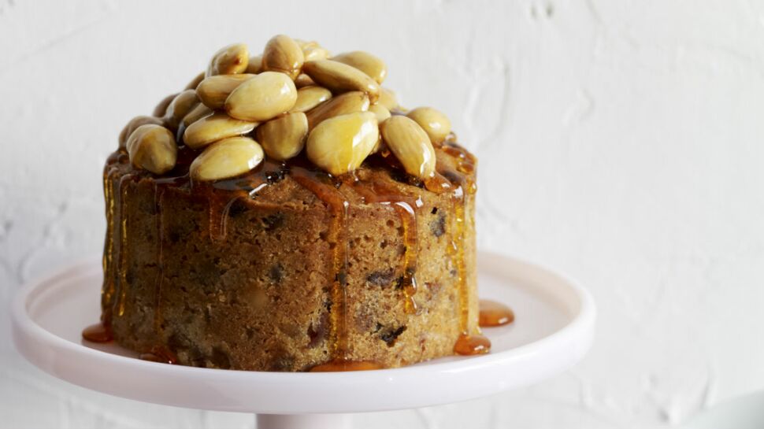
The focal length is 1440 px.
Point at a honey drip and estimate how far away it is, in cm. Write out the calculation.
Location: (458, 239)
Edges: (451, 135), (470, 354)
Span in the image = √((470 − 451)² + (354 − 135)²) = 220 px
Actual span ≈ 7.3 cm
Depth = focal length × actual span / span in the image = 1440 × 7.3 / 220 = 47.8 cm
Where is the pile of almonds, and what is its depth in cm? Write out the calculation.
Location: (285, 115)
Edges: (124, 127), (443, 115)
Span in the image = √((443 − 124)² + (127 − 115)²) = 319 px
Actual span ≈ 10.3 cm
Depth = focal length × actual span / span in the image = 1440 × 10.3 / 319 = 46.5 cm
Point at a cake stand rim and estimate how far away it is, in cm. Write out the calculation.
Location: (318, 385)
Edges: (19, 349), (582, 357)
Span in the image = √((582 − 19)² + (357 − 349)²) = 563 px
Actual span ≈ 16.8 cm
Depth = focal length × actual span / span in the image = 1440 × 16.8 / 563 = 43.0 cm
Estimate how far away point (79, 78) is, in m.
0.586
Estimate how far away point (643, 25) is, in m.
0.619
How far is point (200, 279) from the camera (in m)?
0.452
